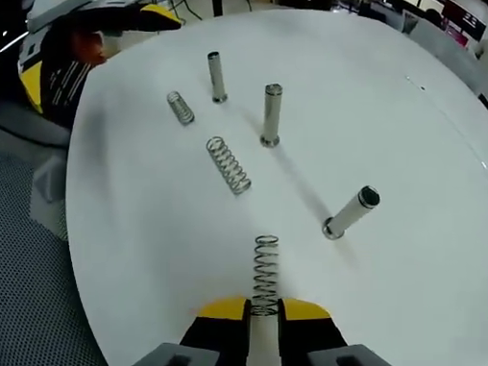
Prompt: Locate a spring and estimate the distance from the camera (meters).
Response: (264, 266), 0.13 meters

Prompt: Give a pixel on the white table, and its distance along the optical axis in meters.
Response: (402, 301), 0.12 meters

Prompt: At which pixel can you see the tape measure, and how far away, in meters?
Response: Not found

